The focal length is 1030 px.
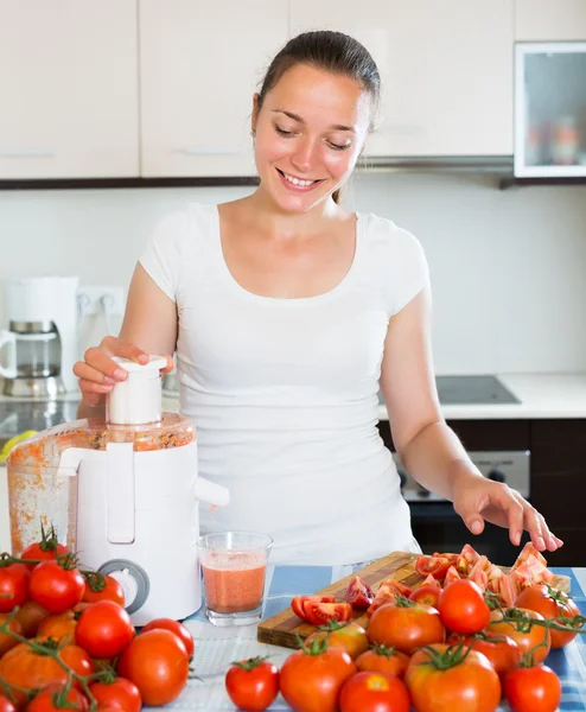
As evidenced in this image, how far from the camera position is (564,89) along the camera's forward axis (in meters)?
2.72

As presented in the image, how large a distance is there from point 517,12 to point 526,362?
1010mm

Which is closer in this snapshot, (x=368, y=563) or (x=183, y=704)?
(x=183, y=704)

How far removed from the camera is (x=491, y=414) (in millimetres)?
2525

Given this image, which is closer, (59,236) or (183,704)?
(183,704)

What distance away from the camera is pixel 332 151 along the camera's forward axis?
1.42 m

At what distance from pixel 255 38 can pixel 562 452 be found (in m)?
1.32

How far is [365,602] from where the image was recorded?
1.08 metres

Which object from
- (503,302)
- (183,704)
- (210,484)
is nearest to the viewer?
(183,704)

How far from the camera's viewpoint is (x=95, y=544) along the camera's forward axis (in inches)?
41.6

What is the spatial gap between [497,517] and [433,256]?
6.29 feet

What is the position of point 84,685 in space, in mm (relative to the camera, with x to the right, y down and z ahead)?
(-159, 251, 783)

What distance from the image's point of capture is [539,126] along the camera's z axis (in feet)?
8.95

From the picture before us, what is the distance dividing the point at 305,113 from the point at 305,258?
232 mm

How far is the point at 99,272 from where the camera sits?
3037 millimetres

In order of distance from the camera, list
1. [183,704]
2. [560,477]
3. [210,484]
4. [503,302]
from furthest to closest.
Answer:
[503,302], [560,477], [210,484], [183,704]

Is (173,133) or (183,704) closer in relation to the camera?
(183,704)

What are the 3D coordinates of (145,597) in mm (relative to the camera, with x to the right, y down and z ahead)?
(-152, 249, 1060)

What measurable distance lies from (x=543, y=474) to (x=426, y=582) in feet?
5.13

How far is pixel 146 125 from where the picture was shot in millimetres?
2691

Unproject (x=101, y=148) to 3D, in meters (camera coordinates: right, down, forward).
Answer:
(-0.50, -0.54, 2.70)

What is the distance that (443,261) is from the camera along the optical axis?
10.0 ft

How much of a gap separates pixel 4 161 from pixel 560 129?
147 centimetres
